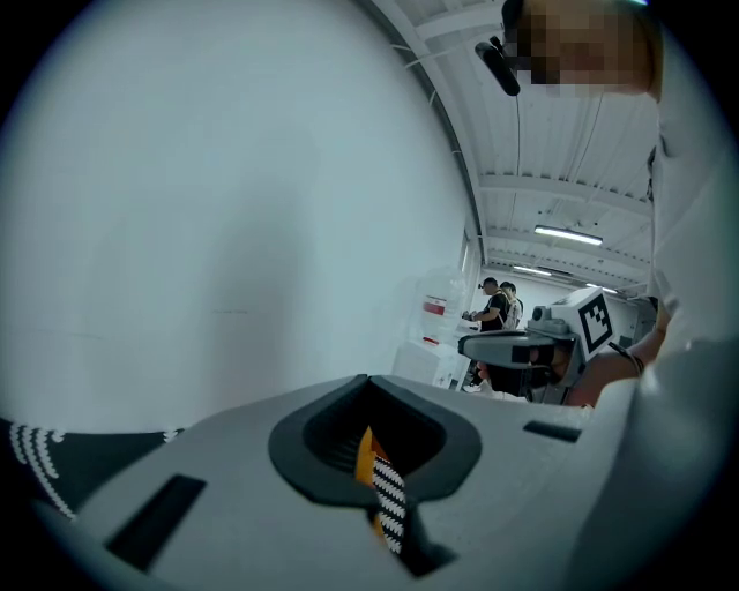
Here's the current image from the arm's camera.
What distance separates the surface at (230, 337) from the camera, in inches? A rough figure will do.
Approximately 16 inches.
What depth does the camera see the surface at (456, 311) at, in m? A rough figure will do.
Approximately 1.03 meters.
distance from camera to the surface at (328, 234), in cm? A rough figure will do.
Approximately 60 centimeters.
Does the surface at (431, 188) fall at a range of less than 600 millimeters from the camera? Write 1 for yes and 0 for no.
0
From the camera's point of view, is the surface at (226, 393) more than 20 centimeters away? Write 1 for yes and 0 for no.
1
